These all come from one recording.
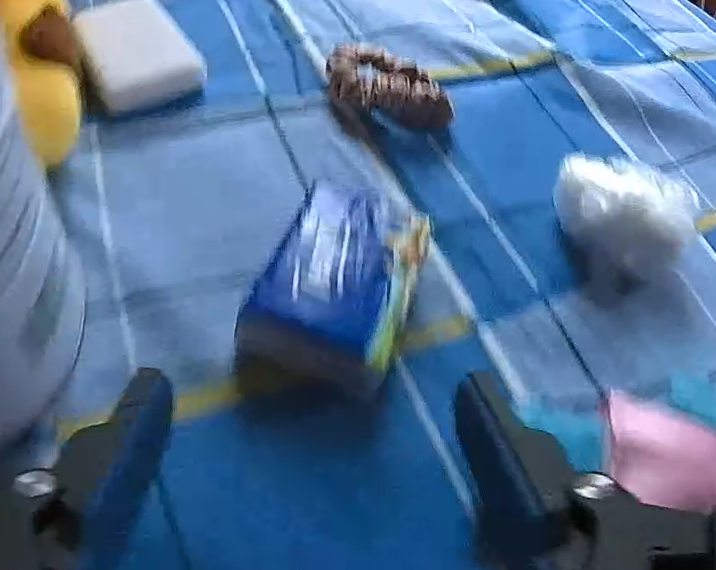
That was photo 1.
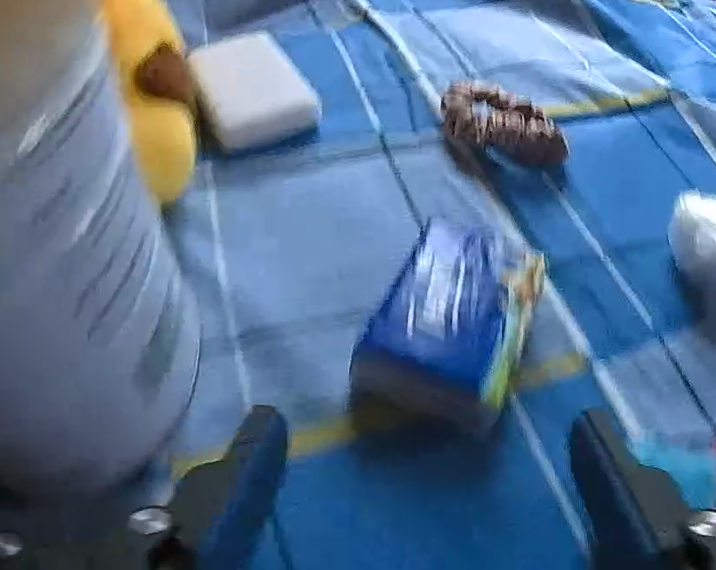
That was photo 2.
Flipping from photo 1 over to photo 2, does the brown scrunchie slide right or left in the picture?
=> right
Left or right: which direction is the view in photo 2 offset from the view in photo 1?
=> left
